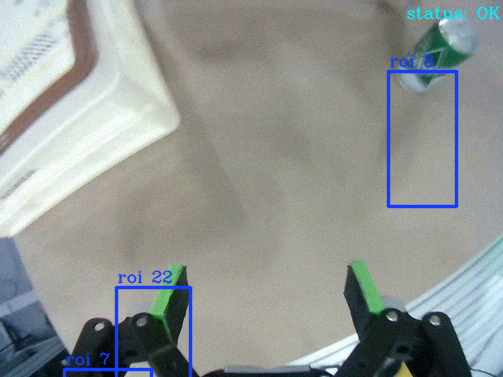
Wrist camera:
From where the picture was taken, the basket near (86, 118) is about 20.5 cm away.
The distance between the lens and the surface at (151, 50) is 35.5 cm.
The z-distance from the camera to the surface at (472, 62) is 31.8 cm.
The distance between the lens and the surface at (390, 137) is 33.5 cm.
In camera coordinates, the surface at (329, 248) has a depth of 34.5 cm.
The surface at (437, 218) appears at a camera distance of 33.2 cm.
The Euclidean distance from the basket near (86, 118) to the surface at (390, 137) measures 34.4 cm.
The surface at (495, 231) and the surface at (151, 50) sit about 58.8 cm from each other.
